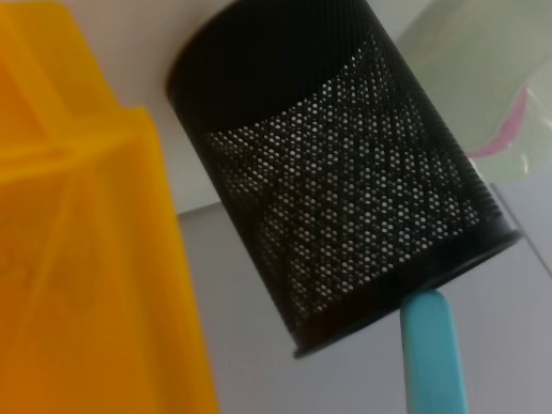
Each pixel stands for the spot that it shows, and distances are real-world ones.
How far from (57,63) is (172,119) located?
14.1cm

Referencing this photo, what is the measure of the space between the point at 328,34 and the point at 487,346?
0.917 feet

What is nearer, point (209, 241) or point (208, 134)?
point (208, 134)

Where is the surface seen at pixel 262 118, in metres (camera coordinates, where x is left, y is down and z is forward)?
(0.004, -0.028, 0.202)

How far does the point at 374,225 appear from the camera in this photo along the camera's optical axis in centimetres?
18.7

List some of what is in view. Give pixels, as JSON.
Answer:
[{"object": "blue handle", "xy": [434, 379]}]

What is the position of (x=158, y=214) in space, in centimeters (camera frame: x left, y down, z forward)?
(2.0, 0.1, 11.0)

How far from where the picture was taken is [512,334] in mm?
427

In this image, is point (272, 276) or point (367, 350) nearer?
point (272, 276)

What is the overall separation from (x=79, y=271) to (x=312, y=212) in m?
0.081

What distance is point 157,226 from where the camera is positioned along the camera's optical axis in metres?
0.111

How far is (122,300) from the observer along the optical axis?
11.9 cm

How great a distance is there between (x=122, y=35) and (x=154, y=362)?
10.6 cm

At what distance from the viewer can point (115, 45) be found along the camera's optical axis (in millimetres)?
191

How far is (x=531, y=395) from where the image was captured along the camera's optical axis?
40.9 centimetres

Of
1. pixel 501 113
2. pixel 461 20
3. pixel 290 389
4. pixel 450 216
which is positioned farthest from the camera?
pixel 290 389

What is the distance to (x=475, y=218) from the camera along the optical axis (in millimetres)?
187

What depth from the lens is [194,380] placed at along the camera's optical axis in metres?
0.118
